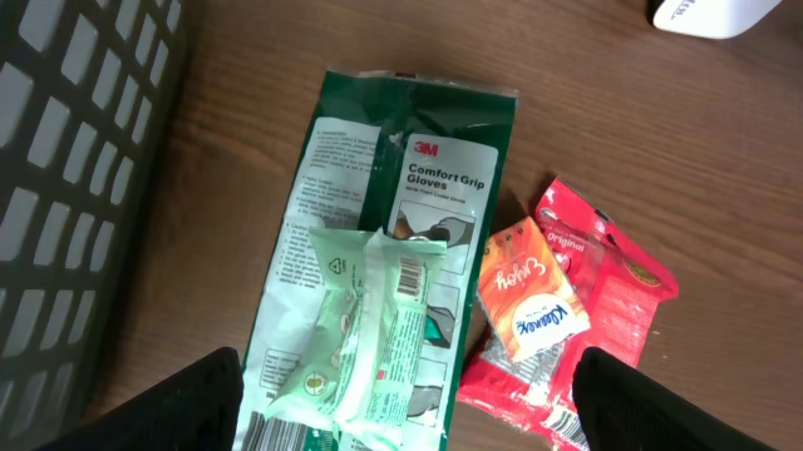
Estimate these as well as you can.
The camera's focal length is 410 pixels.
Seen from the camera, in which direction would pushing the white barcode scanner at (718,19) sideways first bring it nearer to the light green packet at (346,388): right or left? Left.
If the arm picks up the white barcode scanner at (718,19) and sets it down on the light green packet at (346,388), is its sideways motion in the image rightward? No.
